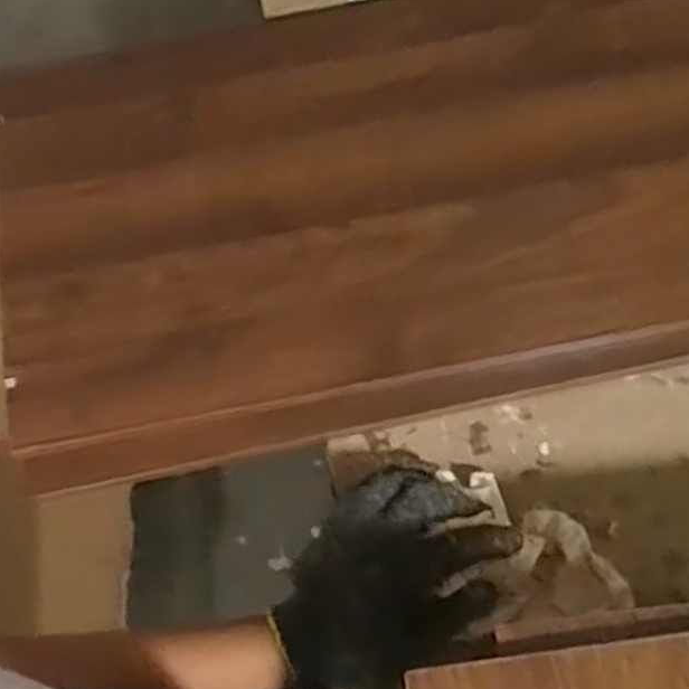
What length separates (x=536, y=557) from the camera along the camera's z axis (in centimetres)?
52.2

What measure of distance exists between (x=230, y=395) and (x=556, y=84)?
13.05 inches

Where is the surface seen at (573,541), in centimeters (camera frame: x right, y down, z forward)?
(14.4, 12.4, 54.1)

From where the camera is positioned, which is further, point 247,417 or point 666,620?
point 247,417

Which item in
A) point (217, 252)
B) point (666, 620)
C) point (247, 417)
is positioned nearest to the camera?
point (666, 620)

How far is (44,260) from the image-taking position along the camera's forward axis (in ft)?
2.165

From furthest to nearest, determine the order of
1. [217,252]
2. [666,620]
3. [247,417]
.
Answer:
[217,252], [247,417], [666,620]

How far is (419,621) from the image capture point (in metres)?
0.512

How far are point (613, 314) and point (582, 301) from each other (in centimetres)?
2.3

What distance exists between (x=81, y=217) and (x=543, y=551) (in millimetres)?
409

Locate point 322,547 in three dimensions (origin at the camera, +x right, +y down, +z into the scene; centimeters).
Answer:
(-1.4, 12.8, 54.6)

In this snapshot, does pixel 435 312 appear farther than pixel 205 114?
No

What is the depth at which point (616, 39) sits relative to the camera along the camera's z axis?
0.684 m

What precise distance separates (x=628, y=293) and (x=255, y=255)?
261 millimetres

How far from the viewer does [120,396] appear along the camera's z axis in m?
0.608

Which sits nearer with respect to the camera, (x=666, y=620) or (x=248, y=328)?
(x=666, y=620)

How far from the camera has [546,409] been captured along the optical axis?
1.969 ft

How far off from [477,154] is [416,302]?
0.401 ft

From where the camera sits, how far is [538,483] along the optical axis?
1.915 ft

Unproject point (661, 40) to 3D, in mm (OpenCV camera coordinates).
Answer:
(233, -219, 684)

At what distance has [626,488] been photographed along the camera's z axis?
1.925 ft

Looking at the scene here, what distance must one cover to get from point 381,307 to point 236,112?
0.195 m

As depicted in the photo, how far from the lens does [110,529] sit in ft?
4.285
